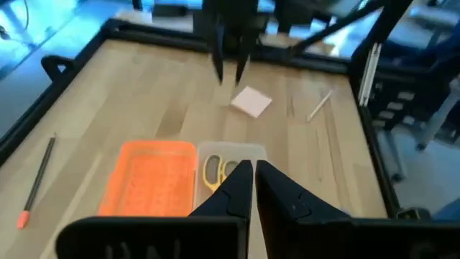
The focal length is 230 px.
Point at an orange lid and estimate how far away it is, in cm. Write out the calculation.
Position in the image: (149, 191)
Edges: (110, 177), (193, 179)
Apparent span = √((193 - 110)² + (179 - 177)²) = 83 px
Real span ≈ 13.9 cm
Distance = focal length · real span / apparent span = 230 · 13.9 / 83 = 38.5 cm
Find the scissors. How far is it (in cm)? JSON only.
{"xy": [218, 168], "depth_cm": 44.2}
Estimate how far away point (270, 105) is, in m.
0.57
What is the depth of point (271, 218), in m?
0.08
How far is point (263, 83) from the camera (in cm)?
62.2
